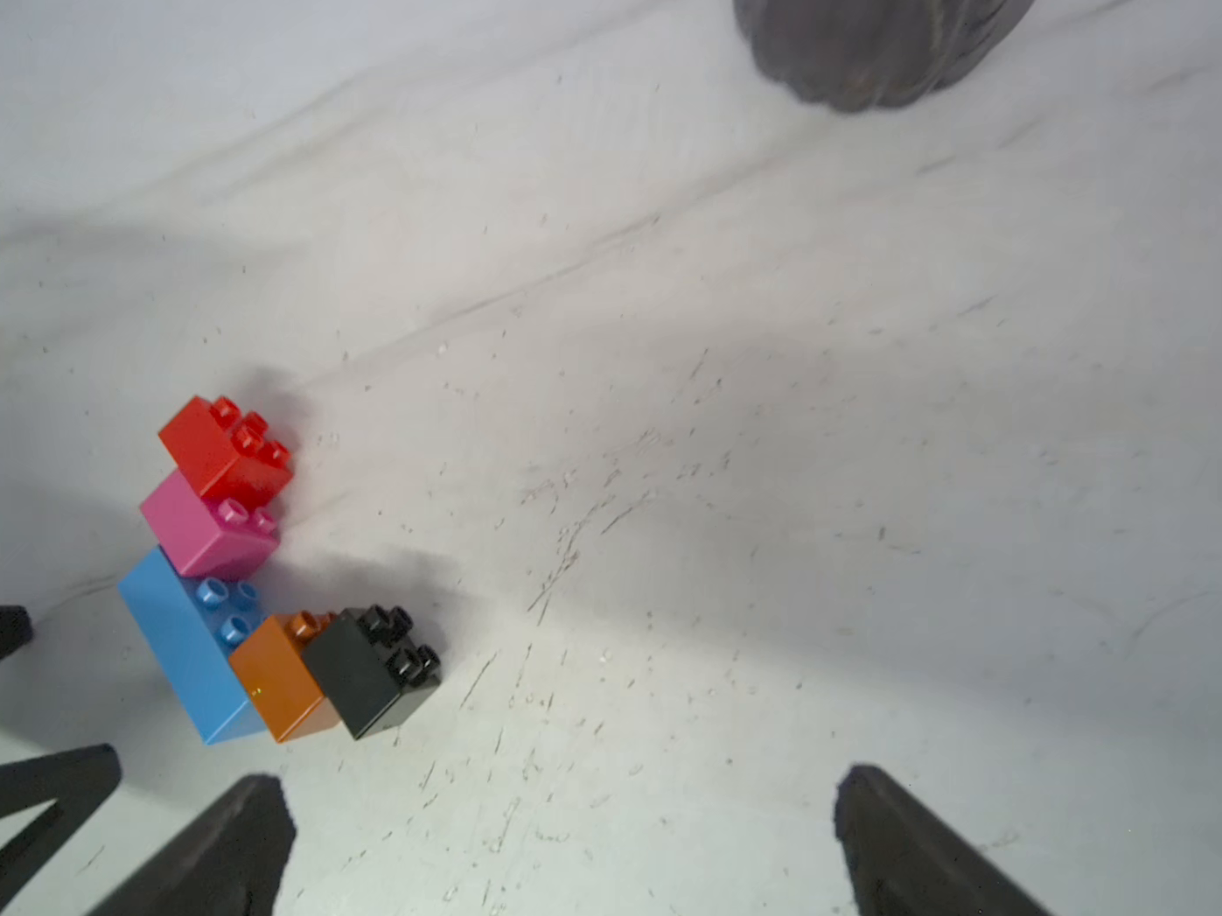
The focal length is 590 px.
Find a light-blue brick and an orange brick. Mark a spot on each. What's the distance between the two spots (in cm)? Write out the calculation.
Light-blue brick: at (193, 616), depth ≈ 19.2 cm
Orange brick: at (293, 707), depth ≈ 17.9 cm
Offset in the image plane ≈ 4.4 cm
Depth offset = 19.2 - 17.9 = 1.3 cm
Distance = √(offset in the image plane² + depth offset²) = √(4.4² + 1.3²) = 4.6 cm
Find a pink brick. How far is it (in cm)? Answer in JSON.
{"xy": [217, 539], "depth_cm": 19.7}
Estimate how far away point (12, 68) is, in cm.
32.5
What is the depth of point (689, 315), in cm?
21.7
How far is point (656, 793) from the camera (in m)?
0.184
